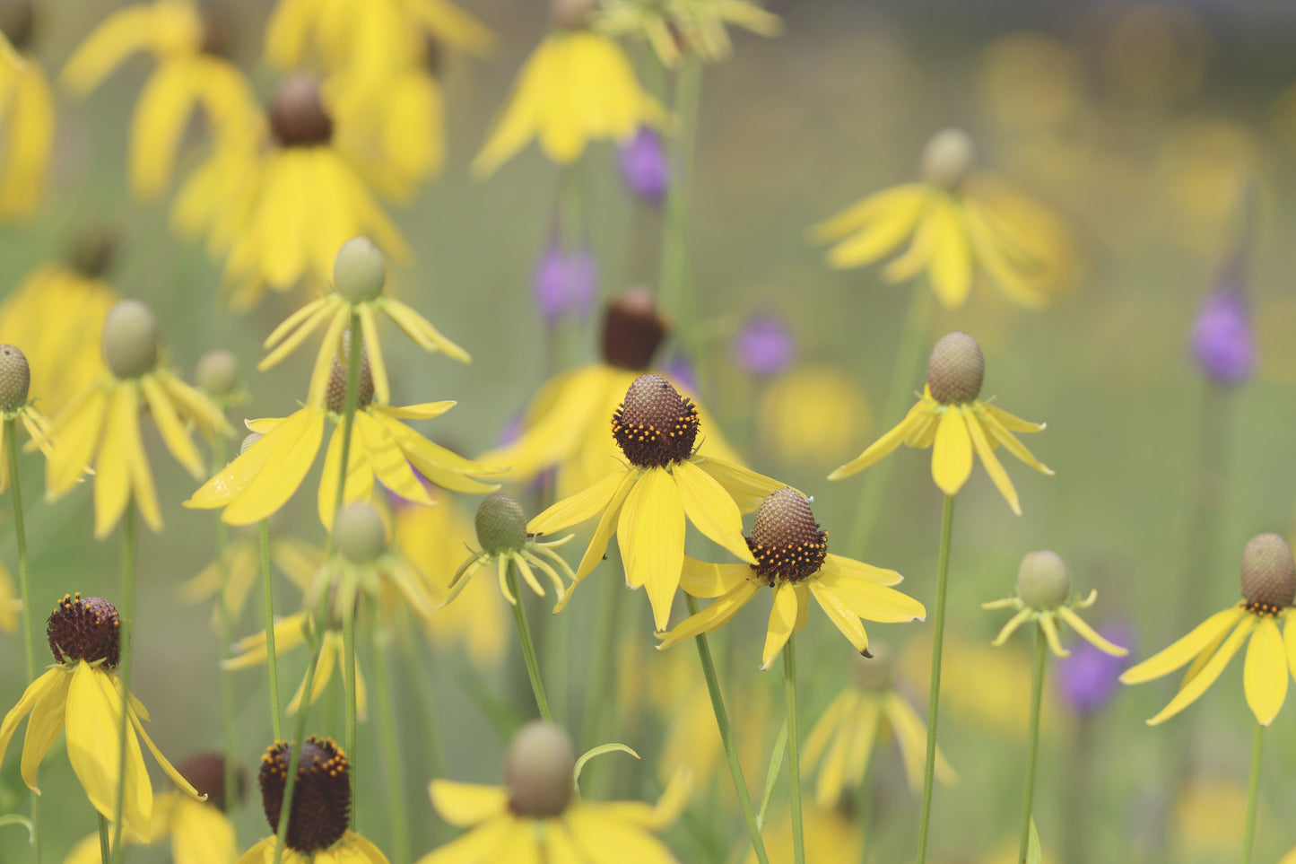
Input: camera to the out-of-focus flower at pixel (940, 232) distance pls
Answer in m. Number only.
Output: 0.436
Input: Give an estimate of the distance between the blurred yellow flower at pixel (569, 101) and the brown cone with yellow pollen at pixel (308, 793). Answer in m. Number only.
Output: 0.235
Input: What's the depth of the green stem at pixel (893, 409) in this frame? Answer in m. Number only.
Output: 0.400
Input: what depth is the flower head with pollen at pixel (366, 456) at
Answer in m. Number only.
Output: 0.293
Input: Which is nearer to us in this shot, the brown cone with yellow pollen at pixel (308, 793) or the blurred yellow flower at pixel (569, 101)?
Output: brown cone with yellow pollen
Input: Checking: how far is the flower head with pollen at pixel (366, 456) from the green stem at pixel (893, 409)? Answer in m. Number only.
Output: 0.144
